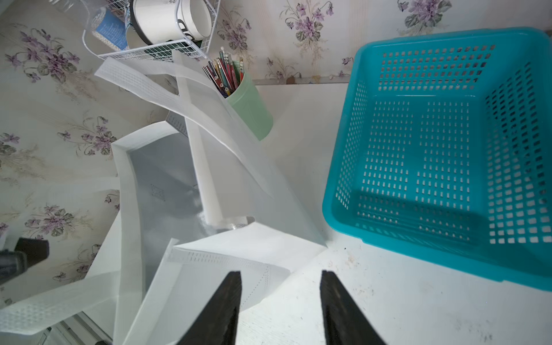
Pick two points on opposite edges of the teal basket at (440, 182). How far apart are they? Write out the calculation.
Real size ~ 35.8 cm
Edge pixels: (437, 34), (437, 264)
Size in the image = 264 - 34 = 230 px
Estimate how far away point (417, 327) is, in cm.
29.1
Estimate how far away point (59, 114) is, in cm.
49.2
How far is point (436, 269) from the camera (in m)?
0.307
